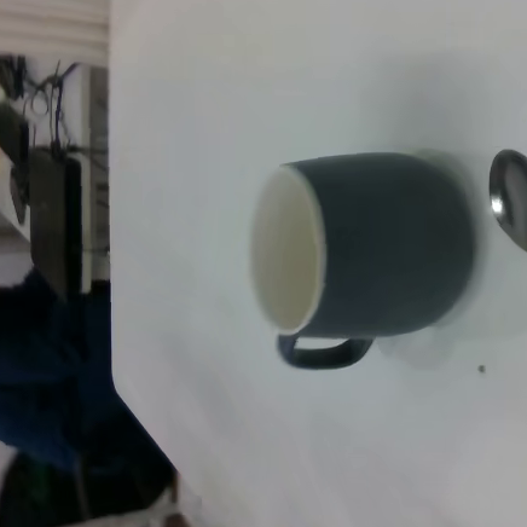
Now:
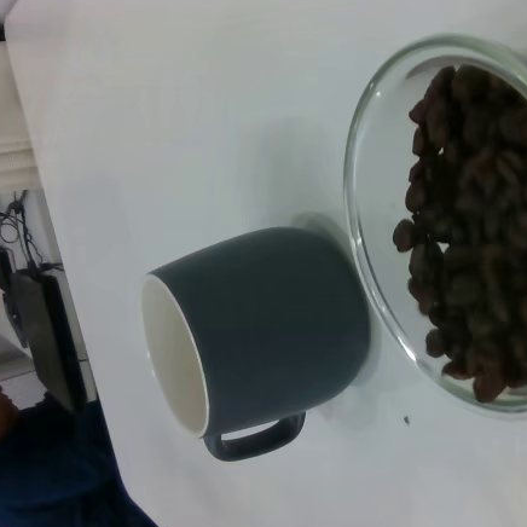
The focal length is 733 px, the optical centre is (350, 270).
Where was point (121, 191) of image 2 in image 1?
[210, 88]
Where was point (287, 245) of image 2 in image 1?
[417, 174]
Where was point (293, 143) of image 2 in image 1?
[444, 76]
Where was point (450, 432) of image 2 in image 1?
out of view
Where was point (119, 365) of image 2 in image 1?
[146, 260]
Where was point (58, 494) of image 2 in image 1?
[18, 376]
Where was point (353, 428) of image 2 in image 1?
[418, 366]
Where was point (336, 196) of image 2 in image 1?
[481, 138]
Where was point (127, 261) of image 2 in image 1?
[193, 159]
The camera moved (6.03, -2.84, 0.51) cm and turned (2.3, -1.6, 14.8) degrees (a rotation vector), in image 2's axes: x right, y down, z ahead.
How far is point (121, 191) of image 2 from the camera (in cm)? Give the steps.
In image 1: (210, 88)
Lens distortion: small
Without the rotation = (210, 88) rotated by (-2.3, 1.6, -14.8) degrees = (194, 158)
Shift in x = 194 - 121 = 73 px
Pixels from centre = 194 - 350 = -156 px
Depth = (focal length · move right - pixels from centre · move ahead) / shift = (733 · 6.03 - (-156) · 0.51) / 73 = (4419.99 - (-79.56)) / 73 = 4499.55 / 73 = 61.6 cm
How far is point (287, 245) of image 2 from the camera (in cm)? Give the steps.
In image 1: (417, 174)
Lens distortion: small
Without the rotation = (417, 174) rotated by (-2.3, 1.6, -14.8) degrees = (414, 187)
Shift in x = 414 - 287 = 127 px
Pixels from centre = 414 - 350 = 64 px
Depth = (focal length · move right - pixels from centre · move ahead) / shift = (733 · 6.03 - 64 · 0.51) / 127 = (4419.99 - 32.64) / 127 = 4387.35 / 127 = 34.5 cm
